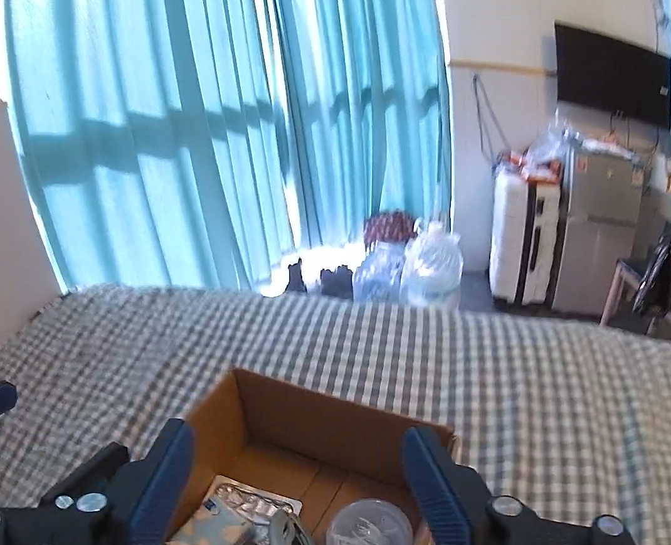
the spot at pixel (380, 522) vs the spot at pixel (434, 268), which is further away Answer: the spot at pixel (434, 268)
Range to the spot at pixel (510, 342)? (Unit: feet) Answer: 1.6 ft
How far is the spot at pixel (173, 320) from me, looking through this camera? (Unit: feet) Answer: 2.0 ft
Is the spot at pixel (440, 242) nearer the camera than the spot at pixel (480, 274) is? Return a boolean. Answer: true
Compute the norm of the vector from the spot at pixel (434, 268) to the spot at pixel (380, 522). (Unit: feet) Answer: 4.5 ft
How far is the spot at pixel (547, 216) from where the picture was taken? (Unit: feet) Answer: 5.0 ft
